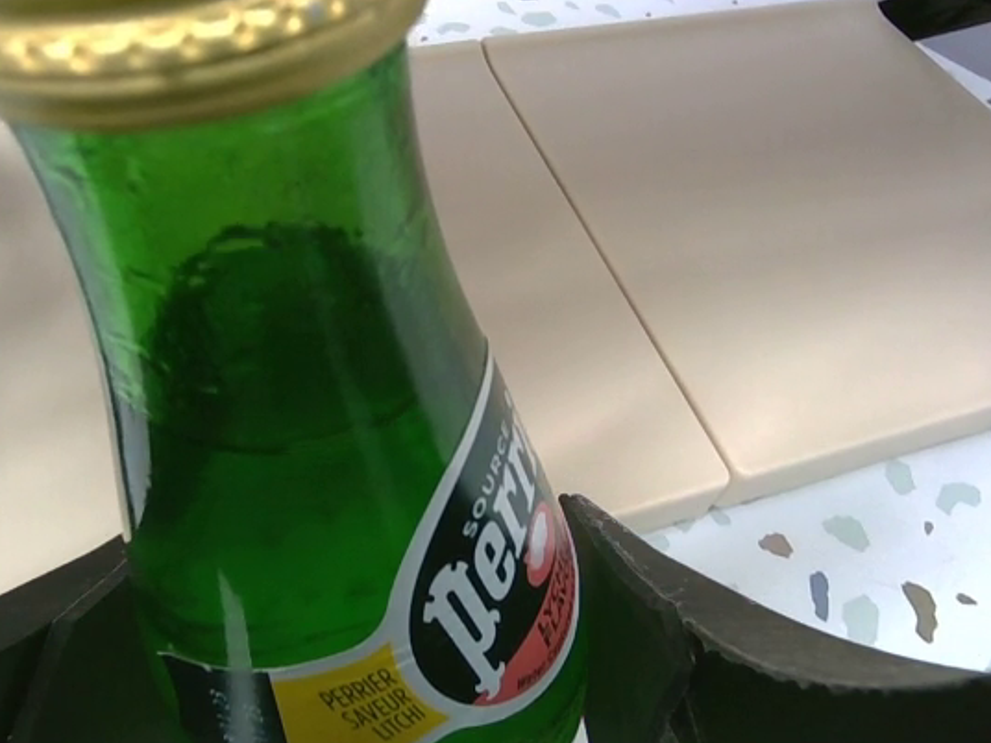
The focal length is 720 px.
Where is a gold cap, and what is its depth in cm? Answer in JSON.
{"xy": [89, 36], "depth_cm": 4.4}
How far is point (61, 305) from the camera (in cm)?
24.5
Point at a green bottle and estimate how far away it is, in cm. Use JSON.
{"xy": [352, 557], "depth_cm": 6.6}
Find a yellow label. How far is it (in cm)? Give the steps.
Location: (352, 718)
Endpoints: (287, 736), (416, 698)
Apparent size = sqrt((416 - 287)**2 + (736 - 698)**2) = 134 px
Physical size ~ 1.4 cm
Distance = focal length * physical size / apparent size = 720 * 1.4 / 134 = 7.5 cm
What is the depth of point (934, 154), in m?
0.324
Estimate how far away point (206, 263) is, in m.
0.055
